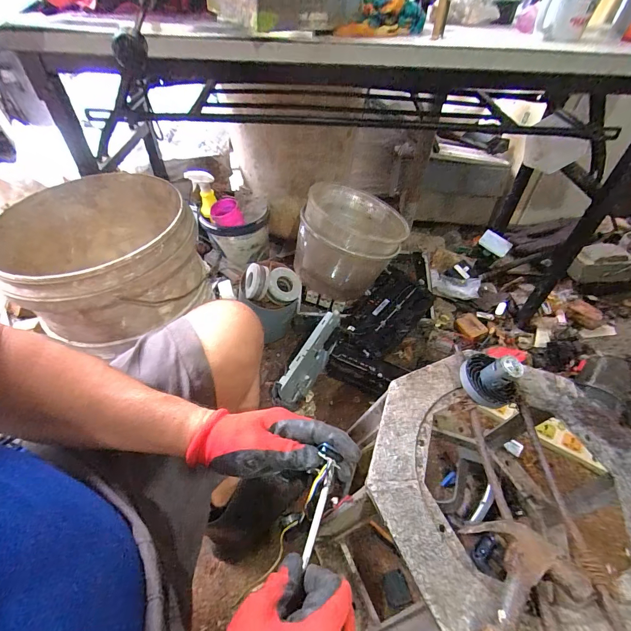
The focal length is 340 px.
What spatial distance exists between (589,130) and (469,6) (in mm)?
368

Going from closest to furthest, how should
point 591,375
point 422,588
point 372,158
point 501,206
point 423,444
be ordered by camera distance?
point 422,588 → point 423,444 → point 591,375 → point 501,206 → point 372,158

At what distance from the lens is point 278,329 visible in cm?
100.3

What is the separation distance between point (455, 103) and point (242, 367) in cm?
82.7

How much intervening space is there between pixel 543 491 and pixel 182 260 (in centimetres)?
91.4

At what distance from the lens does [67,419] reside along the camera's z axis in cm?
32.2

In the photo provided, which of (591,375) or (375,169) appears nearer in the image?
(591,375)

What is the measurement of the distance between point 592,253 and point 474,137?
59.4 centimetres

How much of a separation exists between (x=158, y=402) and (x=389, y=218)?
904mm

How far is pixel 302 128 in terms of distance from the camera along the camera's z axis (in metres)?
0.90

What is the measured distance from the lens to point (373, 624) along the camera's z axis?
58.3 cm

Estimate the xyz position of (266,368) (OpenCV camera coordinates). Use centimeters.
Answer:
(-14.0, 15.1, 95.3)

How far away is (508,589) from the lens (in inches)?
13.91

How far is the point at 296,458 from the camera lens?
330mm

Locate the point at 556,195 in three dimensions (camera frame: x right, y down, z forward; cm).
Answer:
(91.4, -45.6, 127.3)

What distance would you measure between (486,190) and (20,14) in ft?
4.56

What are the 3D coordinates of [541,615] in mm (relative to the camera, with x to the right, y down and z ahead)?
(241, 321, 358)

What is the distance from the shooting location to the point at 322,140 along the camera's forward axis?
983 mm

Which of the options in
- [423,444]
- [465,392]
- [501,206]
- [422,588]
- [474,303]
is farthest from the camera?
[501,206]

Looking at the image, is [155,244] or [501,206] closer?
[155,244]

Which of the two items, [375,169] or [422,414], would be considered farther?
[375,169]

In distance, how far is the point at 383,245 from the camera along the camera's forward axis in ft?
2.81

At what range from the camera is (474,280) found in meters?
1.15
